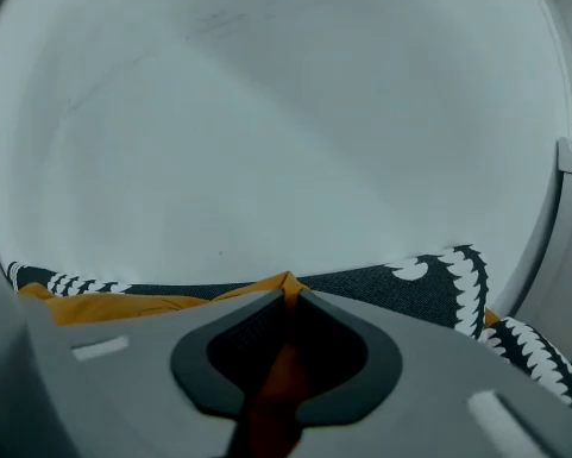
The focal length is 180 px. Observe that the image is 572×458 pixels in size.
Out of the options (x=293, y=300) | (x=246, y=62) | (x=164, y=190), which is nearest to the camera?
(x=293, y=300)

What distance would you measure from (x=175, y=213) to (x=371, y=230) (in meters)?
0.211

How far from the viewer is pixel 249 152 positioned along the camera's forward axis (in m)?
0.159

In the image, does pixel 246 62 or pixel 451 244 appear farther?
pixel 451 244

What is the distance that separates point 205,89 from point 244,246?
16.5 centimetres

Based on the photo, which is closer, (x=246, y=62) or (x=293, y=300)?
(x=293, y=300)

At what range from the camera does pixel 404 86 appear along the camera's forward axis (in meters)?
0.134

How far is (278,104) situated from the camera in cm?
14.5

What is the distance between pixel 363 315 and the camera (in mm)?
77

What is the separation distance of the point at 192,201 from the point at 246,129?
0.299 ft

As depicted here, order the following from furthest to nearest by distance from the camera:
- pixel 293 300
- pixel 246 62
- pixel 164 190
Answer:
pixel 164 190 → pixel 246 62 → pixel 293 300

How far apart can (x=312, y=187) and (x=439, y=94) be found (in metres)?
0.192

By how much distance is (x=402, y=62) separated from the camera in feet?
0.408

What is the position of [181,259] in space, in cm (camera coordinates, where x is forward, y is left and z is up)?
(19.1, 12.0, -3.7)

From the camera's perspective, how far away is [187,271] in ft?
0.641

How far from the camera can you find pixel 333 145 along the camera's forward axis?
156mm

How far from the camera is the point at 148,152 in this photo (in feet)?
0.517

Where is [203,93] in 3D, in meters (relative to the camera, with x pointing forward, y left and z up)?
(0.140, 0.083, 0.131)

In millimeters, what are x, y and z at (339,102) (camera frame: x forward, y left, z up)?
(143, -51, 120)

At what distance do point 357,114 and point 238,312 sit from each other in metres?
0.188

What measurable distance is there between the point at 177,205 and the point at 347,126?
19.1cm

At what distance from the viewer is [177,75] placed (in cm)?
13.3

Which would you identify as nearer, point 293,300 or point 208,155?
point 293,300
